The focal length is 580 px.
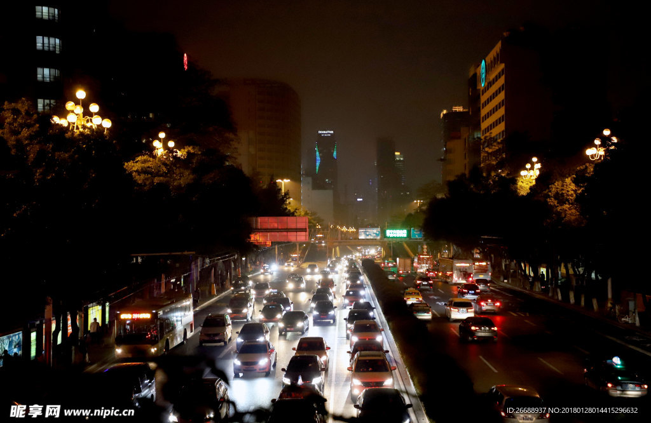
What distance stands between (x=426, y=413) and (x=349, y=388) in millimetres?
4795

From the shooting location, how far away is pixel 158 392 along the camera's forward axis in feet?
61.5

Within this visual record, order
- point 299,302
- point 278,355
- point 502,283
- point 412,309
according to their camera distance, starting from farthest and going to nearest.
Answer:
point 502,283
point 299,302
point 412,309
point 278,355

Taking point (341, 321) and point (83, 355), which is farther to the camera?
point (341, 321)

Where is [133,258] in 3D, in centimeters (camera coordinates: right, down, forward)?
(-1216, 297, 3709)

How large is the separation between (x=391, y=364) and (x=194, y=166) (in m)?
26.6

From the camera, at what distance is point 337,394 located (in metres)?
18.2

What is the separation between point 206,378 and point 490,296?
32.9 metres

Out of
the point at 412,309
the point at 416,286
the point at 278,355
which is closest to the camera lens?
the point at 278,355

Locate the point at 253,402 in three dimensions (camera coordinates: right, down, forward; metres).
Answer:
(-2.08, 5.52, 16.83)

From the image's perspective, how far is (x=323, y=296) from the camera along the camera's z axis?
139ft

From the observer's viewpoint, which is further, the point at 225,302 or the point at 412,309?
the point at 225,302

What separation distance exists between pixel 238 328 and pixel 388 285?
1774cm

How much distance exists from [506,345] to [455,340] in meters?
2.71

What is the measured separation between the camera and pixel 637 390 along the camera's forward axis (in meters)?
16.9

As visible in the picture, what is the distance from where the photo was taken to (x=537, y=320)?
37188 millimetres

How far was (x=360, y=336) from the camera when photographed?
2588 centimetres

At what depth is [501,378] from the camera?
20.1 meters

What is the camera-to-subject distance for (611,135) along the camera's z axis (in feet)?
103

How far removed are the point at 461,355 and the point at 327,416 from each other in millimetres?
11081

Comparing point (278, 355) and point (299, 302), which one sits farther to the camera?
point (299, 302)

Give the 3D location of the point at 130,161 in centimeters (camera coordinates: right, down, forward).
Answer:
(-1325, -338, 3962)

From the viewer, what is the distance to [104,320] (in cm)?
3278
